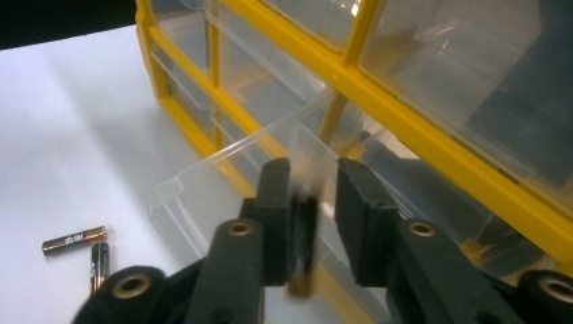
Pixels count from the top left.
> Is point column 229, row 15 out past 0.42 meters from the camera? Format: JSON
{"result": false}
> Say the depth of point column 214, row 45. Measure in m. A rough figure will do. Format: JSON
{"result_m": 0.23}
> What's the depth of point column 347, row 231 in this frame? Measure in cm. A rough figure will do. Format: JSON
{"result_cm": 9}
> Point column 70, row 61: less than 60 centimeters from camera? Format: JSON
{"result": true}
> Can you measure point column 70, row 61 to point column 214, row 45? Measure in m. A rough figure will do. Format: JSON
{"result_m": 0.33}
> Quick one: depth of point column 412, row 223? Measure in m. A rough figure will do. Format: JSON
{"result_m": 0.07}
